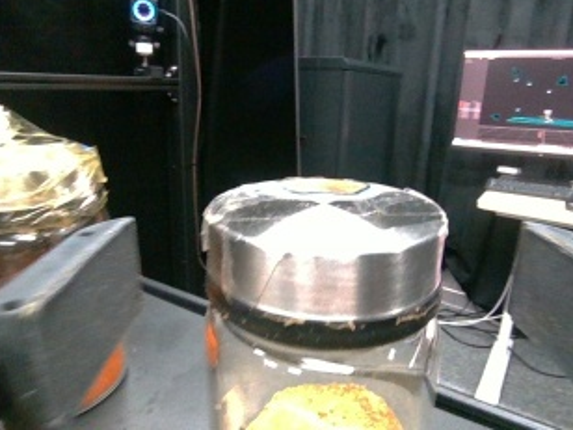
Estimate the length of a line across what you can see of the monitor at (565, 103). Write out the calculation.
Actual size ≈ 39.6 cm
Edges: (562, 156), (569, 52)
Size in the image = √((569 - 562)² + (156 - 52)²) = 104 px
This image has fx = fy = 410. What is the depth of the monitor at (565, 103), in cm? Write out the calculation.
Distance = focal length × actual size / size in the image = 410 × 39.6 / 104 = 156.1 cm
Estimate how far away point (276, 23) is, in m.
1.17
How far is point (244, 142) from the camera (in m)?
1.29
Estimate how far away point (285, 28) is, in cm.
116.7
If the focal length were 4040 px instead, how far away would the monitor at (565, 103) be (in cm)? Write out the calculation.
Distance = focal length × actual size / size in the image = 4040 × 39.6 / 104 = 1538.3 cm
